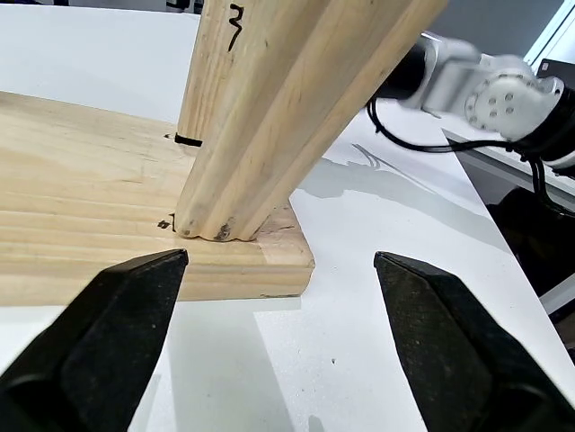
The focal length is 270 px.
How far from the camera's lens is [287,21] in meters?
0.074

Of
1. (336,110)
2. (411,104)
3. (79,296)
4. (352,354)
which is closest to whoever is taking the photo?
(79,296)

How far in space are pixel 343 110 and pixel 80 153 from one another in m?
0.148

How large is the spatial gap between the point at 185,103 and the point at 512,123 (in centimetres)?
28.4

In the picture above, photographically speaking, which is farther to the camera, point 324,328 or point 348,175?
point 348,175

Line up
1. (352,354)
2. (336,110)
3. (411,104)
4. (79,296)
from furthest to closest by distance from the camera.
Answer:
(411,104) → (352,354) → (336,110) → (79,296)

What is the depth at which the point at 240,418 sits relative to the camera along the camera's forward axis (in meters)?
0.108

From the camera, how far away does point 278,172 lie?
11.0 cm

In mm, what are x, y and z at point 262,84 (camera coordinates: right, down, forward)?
(-8, -48, 86)

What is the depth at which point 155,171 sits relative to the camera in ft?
0.539

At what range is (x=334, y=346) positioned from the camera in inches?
5.69

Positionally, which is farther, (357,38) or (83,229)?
(83,229)

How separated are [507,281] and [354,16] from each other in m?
0.270

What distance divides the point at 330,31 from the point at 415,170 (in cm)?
34.9

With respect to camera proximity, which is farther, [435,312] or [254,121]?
[254,121]

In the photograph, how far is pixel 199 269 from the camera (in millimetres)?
125

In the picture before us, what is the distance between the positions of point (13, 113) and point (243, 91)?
16.6cm

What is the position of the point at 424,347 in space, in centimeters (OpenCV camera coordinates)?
(3.4, 2.7, 6.7)

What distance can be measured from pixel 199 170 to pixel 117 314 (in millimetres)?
70

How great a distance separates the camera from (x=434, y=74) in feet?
0.785

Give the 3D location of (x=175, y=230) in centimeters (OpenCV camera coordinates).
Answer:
(-5.5, -0.3, 13.4)

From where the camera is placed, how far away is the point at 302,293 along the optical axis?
0.160 meters

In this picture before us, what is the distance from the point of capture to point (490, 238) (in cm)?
30.1
